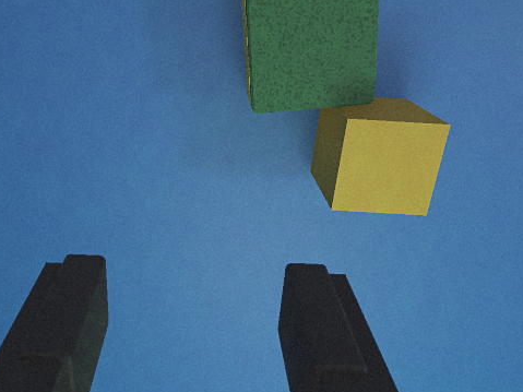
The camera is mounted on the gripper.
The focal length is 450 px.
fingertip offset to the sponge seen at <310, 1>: Right: 2 in; up: 2 in; forward: 5 in.
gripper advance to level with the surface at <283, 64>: 5 in.
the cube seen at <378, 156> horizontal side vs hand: Right.
